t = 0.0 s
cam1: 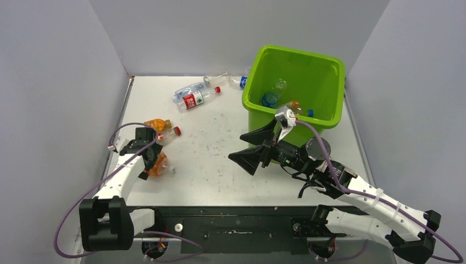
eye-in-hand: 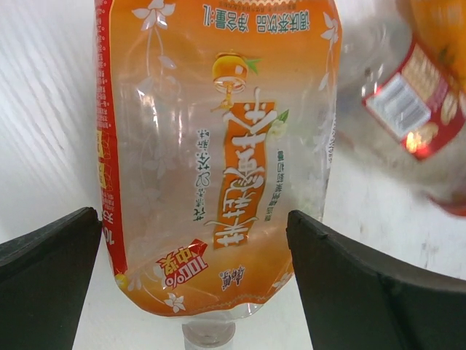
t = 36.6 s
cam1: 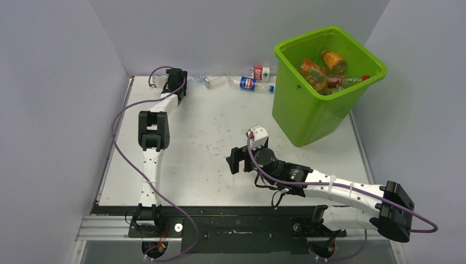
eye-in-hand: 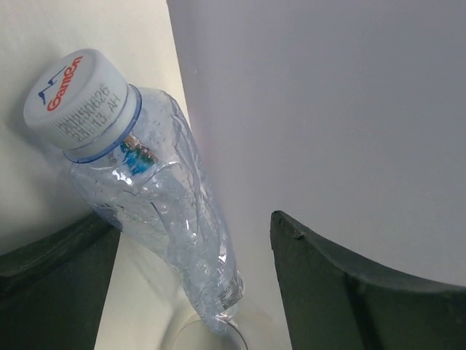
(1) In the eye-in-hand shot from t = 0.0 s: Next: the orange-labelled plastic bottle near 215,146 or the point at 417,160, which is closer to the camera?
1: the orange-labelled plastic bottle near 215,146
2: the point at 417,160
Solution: 1
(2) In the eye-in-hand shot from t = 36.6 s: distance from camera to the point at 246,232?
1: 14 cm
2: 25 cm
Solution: 2
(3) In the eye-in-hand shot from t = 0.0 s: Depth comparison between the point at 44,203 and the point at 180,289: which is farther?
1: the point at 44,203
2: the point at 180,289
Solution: 1
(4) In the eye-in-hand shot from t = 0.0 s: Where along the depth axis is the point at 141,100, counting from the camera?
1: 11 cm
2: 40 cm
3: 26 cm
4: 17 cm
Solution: 1
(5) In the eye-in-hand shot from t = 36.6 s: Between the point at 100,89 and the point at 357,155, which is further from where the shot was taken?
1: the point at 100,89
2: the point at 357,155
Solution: 2
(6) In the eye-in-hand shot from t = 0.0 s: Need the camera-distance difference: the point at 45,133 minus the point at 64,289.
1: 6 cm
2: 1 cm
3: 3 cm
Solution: 1
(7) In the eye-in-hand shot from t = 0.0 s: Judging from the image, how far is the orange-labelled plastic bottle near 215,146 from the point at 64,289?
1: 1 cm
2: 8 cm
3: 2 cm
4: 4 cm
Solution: 2
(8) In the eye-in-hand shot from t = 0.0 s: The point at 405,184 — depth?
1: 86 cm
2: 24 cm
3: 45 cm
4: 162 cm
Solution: 2
